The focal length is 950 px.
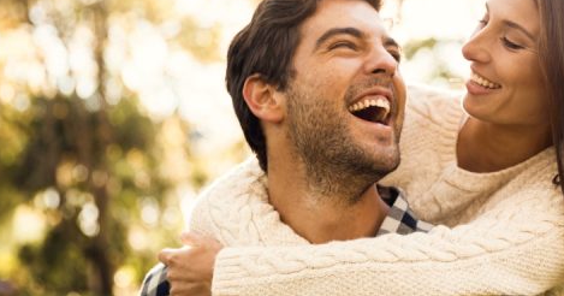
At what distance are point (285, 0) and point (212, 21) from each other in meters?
8.50

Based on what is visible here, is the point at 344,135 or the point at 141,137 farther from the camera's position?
the point at 141,137

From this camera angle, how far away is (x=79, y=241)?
11.8 metres

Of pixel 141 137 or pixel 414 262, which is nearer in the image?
pixel 414 262

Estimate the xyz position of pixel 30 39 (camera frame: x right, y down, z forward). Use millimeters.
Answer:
(-3040, -1325, 11767)

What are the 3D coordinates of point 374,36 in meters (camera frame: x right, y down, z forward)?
(0.24, -0.28, 2.41)

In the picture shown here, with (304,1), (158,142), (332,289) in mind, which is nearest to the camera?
(332,289)

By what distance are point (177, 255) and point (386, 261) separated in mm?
503

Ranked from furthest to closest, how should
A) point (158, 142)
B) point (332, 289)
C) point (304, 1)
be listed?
1. point (158, 142)
2. point (304, 1)
3. point (332, 289)

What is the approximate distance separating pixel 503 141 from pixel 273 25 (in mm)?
672

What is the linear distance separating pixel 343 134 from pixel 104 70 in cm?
959

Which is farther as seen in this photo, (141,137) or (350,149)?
(141,137)

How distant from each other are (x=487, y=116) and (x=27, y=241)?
1050cm

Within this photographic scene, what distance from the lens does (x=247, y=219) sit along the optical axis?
233cm

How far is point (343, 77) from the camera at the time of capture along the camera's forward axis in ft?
7.63

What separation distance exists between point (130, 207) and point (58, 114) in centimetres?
142

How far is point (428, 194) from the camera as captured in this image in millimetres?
2596

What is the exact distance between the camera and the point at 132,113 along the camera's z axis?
11.6 m

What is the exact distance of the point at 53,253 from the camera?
12.0 m

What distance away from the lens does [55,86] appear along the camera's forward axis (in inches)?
459

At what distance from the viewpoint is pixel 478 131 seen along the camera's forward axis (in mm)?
2546

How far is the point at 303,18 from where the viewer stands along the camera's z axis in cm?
244

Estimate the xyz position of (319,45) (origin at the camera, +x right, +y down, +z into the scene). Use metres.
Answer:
(0.09, -0.26, 2.39)
